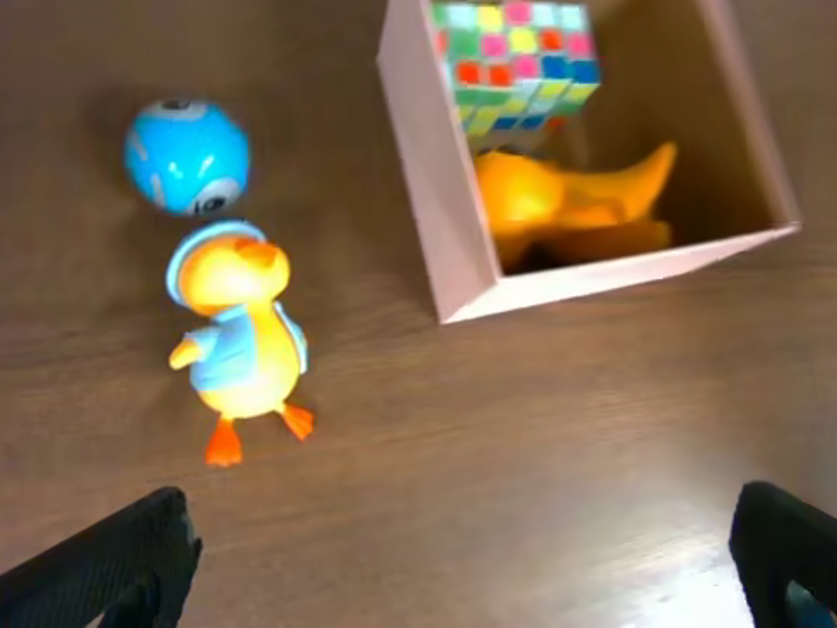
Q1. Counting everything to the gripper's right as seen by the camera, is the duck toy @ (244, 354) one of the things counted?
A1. no

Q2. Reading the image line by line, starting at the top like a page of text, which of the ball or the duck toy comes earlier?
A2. the ball

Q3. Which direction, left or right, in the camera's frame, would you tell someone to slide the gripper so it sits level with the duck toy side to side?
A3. left

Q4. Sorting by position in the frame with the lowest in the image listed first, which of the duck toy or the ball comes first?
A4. the duck toy

